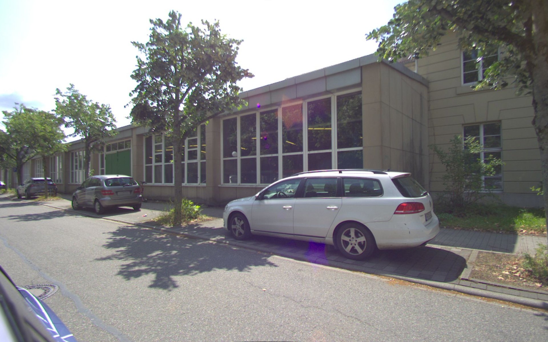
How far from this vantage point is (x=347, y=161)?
10.3 m

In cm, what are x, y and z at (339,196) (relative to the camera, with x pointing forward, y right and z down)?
(490, 120, 44)

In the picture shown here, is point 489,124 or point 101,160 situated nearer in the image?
point 489,124

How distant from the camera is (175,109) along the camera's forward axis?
9.60 metres

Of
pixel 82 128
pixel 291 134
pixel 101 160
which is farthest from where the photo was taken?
pixel 291 134

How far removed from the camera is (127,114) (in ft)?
33.9

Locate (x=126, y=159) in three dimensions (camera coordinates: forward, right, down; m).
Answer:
(19.90, -9.98, -0.74)

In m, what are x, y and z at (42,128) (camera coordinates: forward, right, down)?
(19.05, -15.19, -2.70)

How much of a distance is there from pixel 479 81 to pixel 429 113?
304 inches

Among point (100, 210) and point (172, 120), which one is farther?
point (100, 210)

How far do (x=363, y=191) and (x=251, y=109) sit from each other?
8197 mm

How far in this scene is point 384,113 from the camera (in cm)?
820

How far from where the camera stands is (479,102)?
11435mm

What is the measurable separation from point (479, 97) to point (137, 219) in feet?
45.5

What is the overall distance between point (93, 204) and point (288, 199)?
10.5m

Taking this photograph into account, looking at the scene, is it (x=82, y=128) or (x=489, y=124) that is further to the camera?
(x=82, y=128)

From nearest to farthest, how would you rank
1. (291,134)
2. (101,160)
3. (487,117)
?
1. (487,117)
2. (101,160)
3. (291,134)

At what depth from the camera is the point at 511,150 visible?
10.8 m

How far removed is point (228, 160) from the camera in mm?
13430

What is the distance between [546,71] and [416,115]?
7.60m

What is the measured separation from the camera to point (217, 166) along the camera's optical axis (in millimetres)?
13175

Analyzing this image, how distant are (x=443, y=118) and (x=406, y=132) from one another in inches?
145

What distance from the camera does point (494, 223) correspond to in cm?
672
